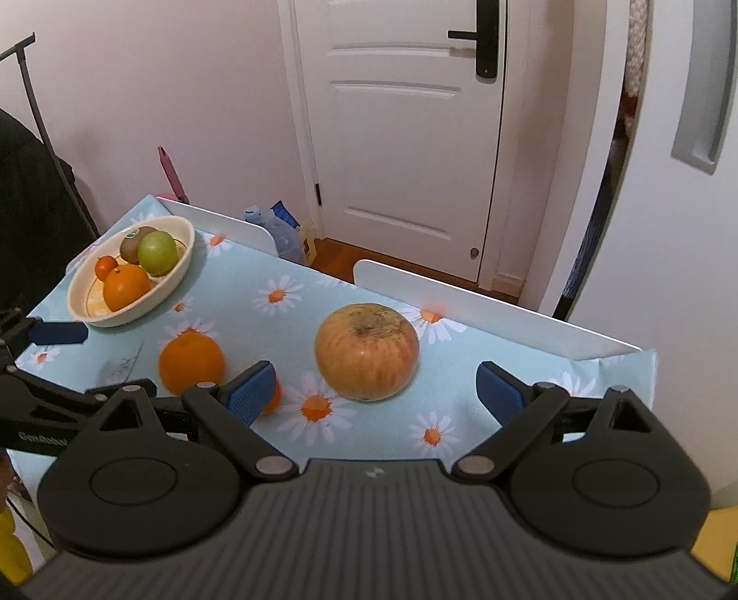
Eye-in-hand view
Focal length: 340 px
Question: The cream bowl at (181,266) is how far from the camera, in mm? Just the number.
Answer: 339

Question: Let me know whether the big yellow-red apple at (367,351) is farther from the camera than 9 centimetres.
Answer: yes

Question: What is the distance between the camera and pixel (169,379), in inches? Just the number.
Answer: 9.1

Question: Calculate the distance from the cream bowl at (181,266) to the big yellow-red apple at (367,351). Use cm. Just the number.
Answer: 25.0

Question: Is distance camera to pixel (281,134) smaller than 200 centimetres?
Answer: yes

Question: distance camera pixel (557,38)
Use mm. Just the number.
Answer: 671

